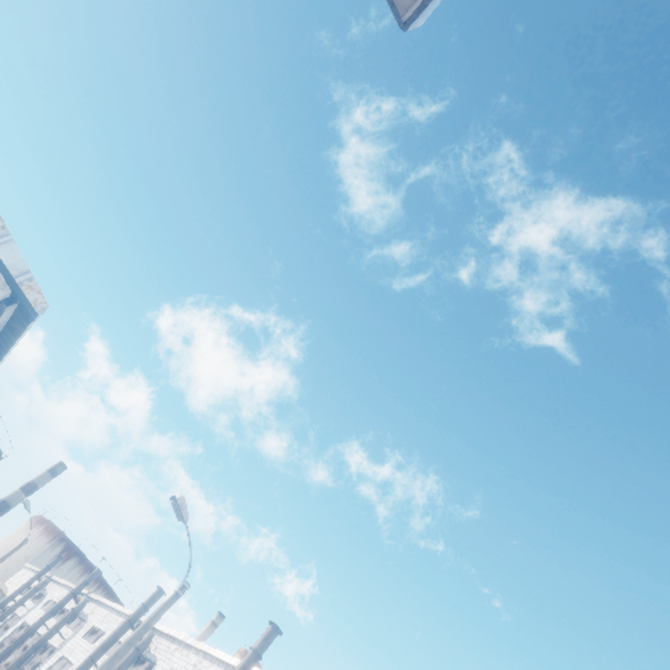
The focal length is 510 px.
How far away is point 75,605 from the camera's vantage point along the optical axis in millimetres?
41548

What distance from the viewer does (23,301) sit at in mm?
9818

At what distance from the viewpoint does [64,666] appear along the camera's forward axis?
3512 cm

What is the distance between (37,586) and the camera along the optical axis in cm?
4741

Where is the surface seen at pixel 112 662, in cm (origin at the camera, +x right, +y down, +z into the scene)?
(-617, 901, 1350)

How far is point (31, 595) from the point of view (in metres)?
46.8

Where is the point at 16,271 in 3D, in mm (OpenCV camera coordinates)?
(-6298, -1247, 9607)

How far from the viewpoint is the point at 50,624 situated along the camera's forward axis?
4059 centimetres

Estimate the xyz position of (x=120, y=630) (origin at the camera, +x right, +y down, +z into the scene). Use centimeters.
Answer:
(-1375, 1878, 3125)

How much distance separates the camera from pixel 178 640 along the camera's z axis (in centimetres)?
2897

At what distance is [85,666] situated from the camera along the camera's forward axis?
29523 mm

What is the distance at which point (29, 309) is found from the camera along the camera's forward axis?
32.2ft
